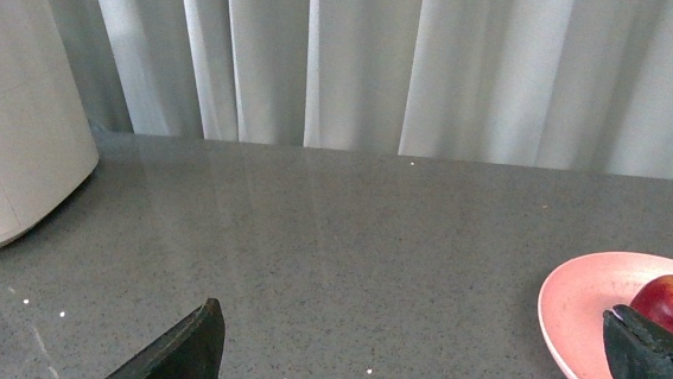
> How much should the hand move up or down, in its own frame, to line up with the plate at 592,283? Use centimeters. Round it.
22 cm down
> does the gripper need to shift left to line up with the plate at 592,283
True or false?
False
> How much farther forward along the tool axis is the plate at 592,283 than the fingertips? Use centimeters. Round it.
Approx. 29 cm
